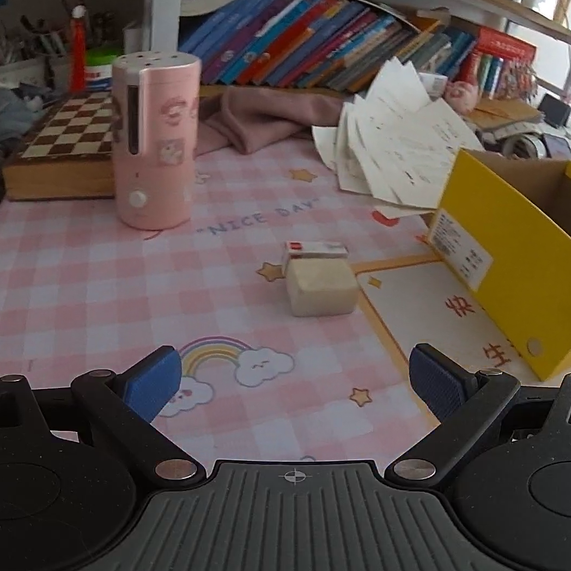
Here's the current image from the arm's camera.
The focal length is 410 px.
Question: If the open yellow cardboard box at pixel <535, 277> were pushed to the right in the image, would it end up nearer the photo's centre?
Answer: No

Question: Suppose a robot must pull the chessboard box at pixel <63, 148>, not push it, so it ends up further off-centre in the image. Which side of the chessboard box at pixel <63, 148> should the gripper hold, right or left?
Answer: Left

